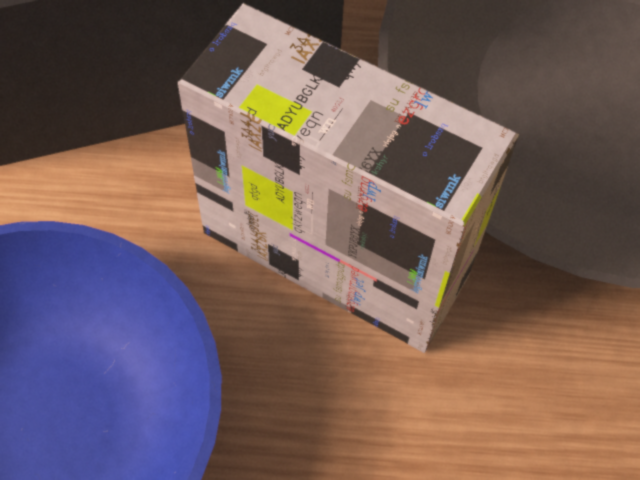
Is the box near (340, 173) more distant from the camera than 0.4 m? no
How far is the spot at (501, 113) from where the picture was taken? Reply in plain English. Approximately 0.324 m.
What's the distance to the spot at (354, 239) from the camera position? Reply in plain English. 0.252 m, roughly.
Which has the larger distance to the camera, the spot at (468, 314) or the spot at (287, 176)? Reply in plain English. The spot at (468, 314) is further.
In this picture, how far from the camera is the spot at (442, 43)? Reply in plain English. 0.328 m, roughly.
